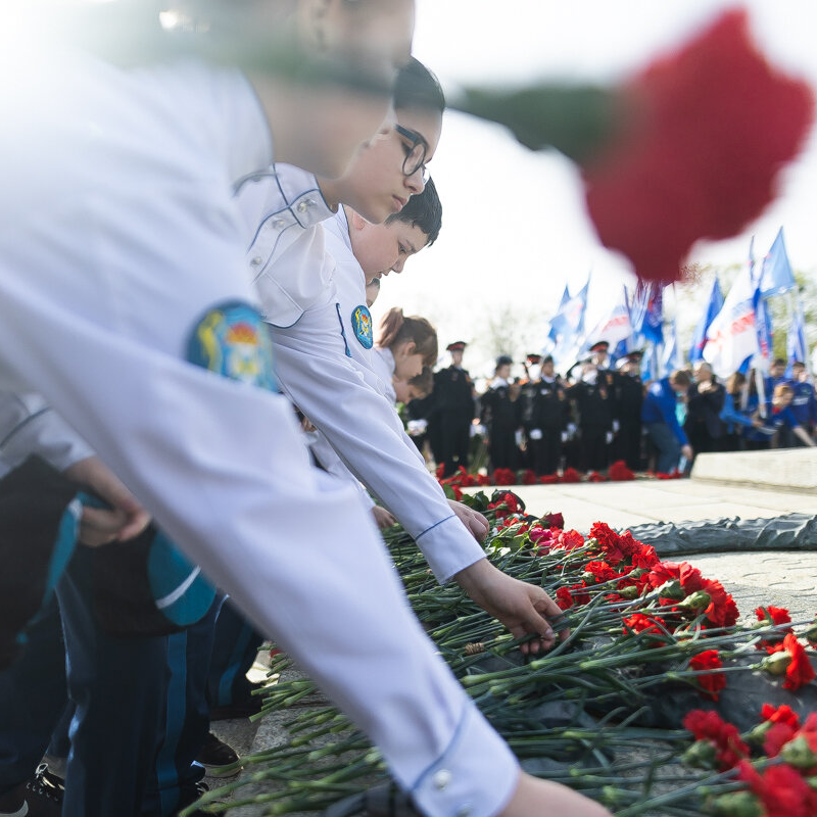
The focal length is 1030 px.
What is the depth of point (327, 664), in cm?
79.6
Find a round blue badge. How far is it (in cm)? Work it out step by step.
Pixel: (233, 344)
Opposite edges: (200, 319), (275, 380)
Size in the image = sqrt((275 - 200)^2 + (380 - 319)^2) = 97 px
True size ≈ 7.3 cm
Distance from the camera = focal length * true size / size in the image = 1030 * 7.3 / 97 = 77.5 cm
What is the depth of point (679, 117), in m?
0.74
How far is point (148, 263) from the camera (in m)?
0.75
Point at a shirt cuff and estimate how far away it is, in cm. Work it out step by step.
Pixel: (448, 547)
Opposite edges: (423, 530), (472, 564)
Size in the image = sqrt((472 - 423)^2 + (564 - 530)^2) = 60 px
True size ≈ 8.2 cm
Distance from the camera = focal length * true size / size in the image = 1030 * 8.2 / 60 = 140.8 cm
